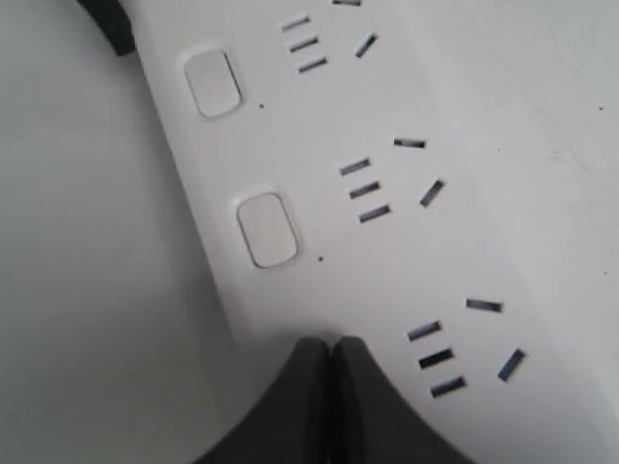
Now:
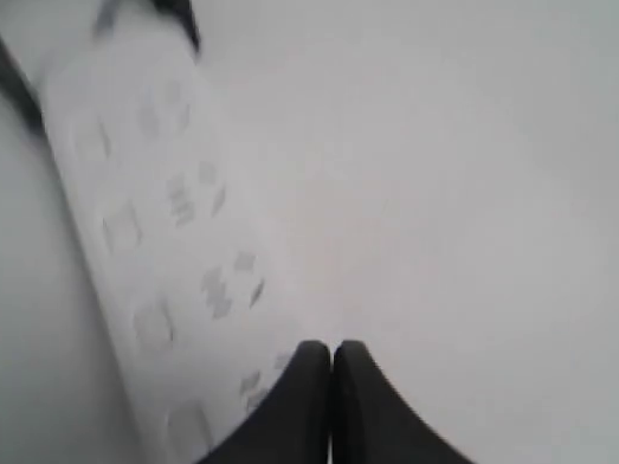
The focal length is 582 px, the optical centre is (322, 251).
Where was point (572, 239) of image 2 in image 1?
out of view
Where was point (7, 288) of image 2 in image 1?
[35, 212]
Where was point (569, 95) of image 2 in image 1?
out of view
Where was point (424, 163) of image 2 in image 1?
out of view
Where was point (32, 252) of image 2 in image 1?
[72, 147]
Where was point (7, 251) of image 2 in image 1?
[30, 142]
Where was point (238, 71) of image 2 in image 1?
out of view
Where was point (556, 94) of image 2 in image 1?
out of view
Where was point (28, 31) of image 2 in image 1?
out of view
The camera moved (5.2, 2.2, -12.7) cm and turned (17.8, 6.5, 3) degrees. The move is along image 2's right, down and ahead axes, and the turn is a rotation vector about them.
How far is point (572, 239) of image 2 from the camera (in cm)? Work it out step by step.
Match in image 1: out of view, so can't triangulate
Depth ~ 27.0 cm
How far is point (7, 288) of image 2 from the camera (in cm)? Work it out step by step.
Match in image 1: (35, 212)
Lens distortion: small
Without the rotation = (35, 212) rotated by (-17.8, -6.5, -3) degrees = (-61, 418)
Shift in y = 418 - 288 = 130 px
Pixels from centre = 418 - 251 = 167 px
Depth = (focal length * move down - pixels from centre * move ahead) / shift = (582 * 2.2 - 167 * (-12.7)) / 130 = (1280.4 - (-2120.9)) / 130 = 3401.3 / 130 = 26.2 cm
